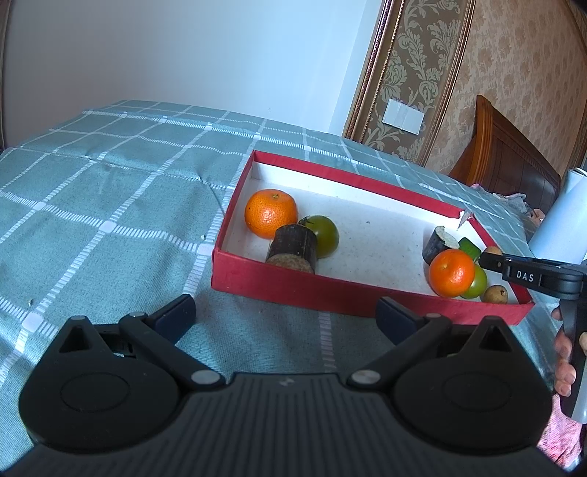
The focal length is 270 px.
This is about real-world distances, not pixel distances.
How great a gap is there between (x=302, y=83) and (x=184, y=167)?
652 mm

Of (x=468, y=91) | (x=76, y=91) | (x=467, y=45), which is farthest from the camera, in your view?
(x=468, y=91)

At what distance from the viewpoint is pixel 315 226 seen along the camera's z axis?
20.3cm

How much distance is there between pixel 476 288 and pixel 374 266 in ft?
0.354

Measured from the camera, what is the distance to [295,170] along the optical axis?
31.5 centimetres

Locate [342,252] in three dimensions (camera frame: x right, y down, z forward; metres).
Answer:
(0.050, 0.018, 0.239)

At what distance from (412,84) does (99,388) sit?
40.19 inches

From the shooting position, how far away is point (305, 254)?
0.172 meters

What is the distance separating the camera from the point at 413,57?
70.4 cm

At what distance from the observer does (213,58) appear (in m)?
0.678

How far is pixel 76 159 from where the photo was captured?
0.843 feet

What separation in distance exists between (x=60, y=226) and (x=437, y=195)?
0.576 m

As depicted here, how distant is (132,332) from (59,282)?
11.3cm

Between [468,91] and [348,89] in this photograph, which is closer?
[348,89]

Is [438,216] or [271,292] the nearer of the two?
[271,292]

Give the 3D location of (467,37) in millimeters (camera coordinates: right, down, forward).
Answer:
(699, -749, 672)

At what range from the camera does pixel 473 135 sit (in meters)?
1.008

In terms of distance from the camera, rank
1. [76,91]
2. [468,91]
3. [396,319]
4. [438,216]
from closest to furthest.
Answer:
[396,319] → [438,216] → [76,91] → [468,91]

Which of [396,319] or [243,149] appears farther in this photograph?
[243,149]

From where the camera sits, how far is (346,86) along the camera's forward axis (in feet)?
2.588

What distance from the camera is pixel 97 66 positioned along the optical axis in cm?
57.4

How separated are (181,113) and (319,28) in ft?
1.757

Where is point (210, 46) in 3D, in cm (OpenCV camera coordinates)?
(-22.4, -54.9, 65.1)
